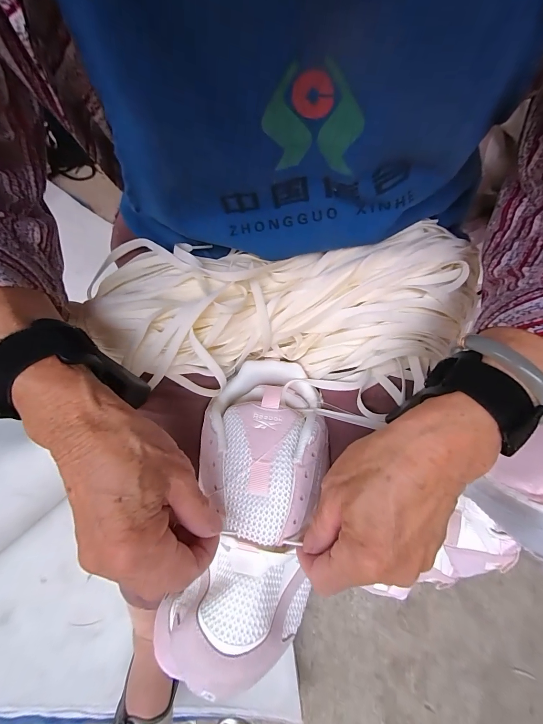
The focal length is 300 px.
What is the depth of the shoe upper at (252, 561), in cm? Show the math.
Edges: (291, 363), (210, 700)
Actual span: about 28.1 cm
Apparent span = sqrt((291 - 210)^2 + (700 - 363)^2) = 347 px
Depth = focal length * actual span / apparent span = 300 * 28.1 / 347 = 24.3 cm
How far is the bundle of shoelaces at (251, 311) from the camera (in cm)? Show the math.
Edges: (71, 318), (477, 293)
Actual span: about 36.3 cm
Apparent span = sqrt((477 - 71)^2 + (318 - 293)^2) = 407 px
Depth = focal length * actual span / apparent span = 300 * 36.3 / 407 = 26.8 cm
